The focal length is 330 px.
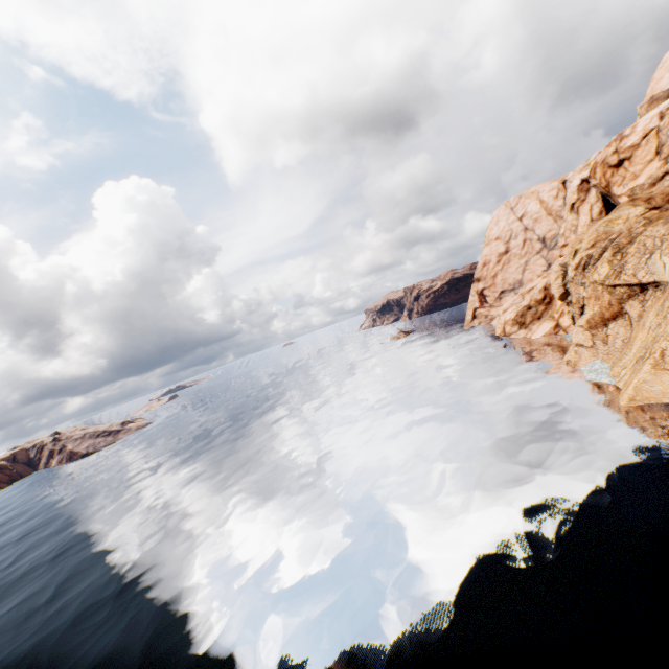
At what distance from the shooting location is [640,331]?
1249 inches

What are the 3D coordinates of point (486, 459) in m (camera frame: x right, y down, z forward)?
(12.59, 10.34, 27.69)

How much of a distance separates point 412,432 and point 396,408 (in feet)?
31.2

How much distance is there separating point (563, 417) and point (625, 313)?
1531cm

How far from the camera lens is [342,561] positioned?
73.4ft

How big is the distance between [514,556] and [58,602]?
38779mm

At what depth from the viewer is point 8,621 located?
30109 mm

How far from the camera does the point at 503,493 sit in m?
23.0

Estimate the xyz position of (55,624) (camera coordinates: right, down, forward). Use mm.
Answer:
(-22590, 23522, 27125)

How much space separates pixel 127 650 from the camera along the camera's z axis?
2166 cm

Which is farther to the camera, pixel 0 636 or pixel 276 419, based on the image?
pixel 276 419

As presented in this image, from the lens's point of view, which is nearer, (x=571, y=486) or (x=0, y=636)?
(x=571, y=486)

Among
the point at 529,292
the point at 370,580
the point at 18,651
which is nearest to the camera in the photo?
the point at 370,580

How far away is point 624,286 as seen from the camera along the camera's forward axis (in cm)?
3528

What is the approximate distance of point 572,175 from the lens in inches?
2790

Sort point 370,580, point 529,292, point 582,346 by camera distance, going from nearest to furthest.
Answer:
point 370,580, point 582,346, point 529,292

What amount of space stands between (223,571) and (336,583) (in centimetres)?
1062

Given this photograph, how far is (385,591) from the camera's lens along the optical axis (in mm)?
18969

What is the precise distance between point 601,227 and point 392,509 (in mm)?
40743

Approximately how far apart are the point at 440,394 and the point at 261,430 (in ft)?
111

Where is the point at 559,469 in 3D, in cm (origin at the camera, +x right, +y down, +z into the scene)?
(1572, 945, 2334)

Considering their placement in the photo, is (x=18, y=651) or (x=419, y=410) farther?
(x=419, y=410)

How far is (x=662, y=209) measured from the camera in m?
36.2
